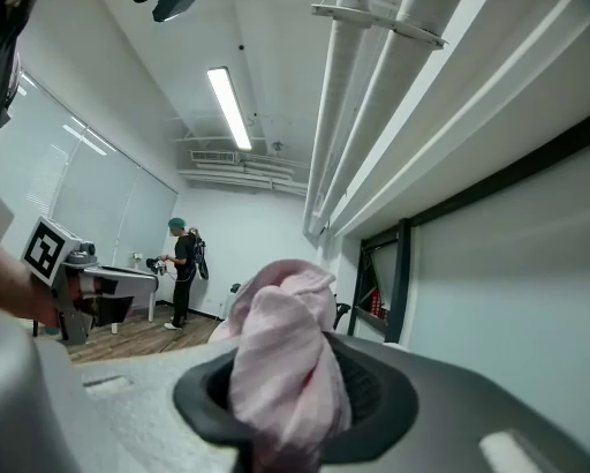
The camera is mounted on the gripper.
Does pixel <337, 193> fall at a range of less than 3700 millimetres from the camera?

Yes.

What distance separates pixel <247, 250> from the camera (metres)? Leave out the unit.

3.385

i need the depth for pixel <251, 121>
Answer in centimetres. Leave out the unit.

251.2

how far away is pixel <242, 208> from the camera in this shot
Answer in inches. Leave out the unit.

140.4

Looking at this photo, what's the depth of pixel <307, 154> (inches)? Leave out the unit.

121.5

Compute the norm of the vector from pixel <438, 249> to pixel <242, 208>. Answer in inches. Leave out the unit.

133.6

